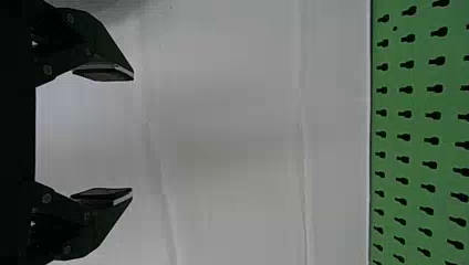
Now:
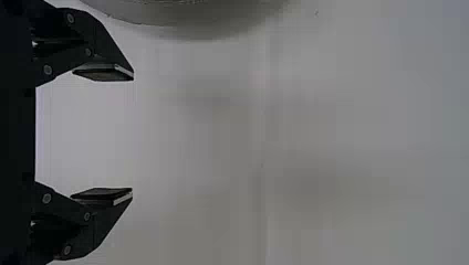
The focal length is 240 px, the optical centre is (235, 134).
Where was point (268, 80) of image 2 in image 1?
[142, 59]
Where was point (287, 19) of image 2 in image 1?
[149, 12]
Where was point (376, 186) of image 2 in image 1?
[231, 125]
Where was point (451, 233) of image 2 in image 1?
[279, 147]
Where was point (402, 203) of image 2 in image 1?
[248, 134]
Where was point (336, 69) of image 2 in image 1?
[192, 48]
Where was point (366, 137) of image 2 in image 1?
[219, 94]
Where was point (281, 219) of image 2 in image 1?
[170, 158]
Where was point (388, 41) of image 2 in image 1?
[224, 27]
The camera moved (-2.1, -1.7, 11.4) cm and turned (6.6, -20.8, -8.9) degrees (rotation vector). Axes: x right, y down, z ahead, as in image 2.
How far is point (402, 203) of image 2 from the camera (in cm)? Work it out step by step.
Same point in image 1: (248, 134)
Lens distortion: small
Without the rotation = (248, 134) rotated by (-6.6, 20.8, 8.9) degrees = (339, 173)
Disparity in x = 339 - 402 = -63 px
Pixels from centre = 339 - 235 = 104 px
Depth = (focal length * move right - pixels from centre * move ahead) / disparity = (240 * (-2.1) - 104 * 11.4) / (-63) = (-504 - 1185.6) / (-63) = -1689.6 / (-63) = 26.8 cm
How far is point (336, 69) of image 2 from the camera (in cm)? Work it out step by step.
Same point in image 1: (192, 48)
Lens distortion: small
Without the rotation = (192, 48) rotated by (-6.6, 20.8, 8.9) degrees = (291, 79)
Disparity in x = 291 - 336 = -45 px
Pixels from centre = 291 - 235 = 56 px
Depth = (focal length * move right - pixels from centre * move ahead) / disparity = (240 * (-2.1) - 56 * 11.4) / (-45) = (-504 - 638.4) / (-45) = -1142.4 / (-45) = 25.4 cm
